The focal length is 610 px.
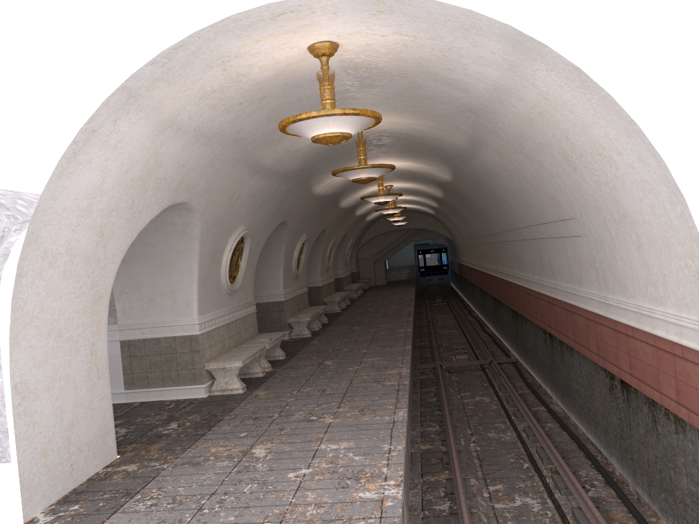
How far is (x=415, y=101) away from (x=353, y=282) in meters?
25.5

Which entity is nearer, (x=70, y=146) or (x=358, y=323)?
(x=70, y=146)

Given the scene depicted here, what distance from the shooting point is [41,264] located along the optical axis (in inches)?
212

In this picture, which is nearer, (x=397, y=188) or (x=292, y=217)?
(x=292, y=217)

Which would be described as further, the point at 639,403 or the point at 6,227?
the point at 6,227

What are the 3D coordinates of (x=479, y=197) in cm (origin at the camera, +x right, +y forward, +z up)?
(295, 1394, 148)

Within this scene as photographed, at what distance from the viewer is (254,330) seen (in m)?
12.5

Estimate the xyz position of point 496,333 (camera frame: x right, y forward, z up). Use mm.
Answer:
(4701, 19613, -2279)

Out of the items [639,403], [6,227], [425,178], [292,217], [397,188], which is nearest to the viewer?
[639,403]

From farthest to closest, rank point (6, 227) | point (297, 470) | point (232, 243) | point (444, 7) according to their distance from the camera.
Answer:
point (232, 243) > point (6, 227) > point (297, 470) > point (444, 7)

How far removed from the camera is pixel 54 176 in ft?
16.6

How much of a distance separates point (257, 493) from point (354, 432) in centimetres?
176

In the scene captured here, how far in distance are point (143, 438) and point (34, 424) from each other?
219cm

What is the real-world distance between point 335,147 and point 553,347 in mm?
5319

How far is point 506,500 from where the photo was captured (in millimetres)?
7362

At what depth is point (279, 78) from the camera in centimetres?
658

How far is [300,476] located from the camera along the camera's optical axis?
561 cm

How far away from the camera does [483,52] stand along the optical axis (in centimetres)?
538

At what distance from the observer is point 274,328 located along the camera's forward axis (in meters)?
15.4

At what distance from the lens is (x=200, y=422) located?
792 centimetres

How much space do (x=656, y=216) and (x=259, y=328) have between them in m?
11.6

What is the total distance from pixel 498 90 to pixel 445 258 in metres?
32.9

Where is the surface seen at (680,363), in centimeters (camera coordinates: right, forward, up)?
(284, 527, -87)
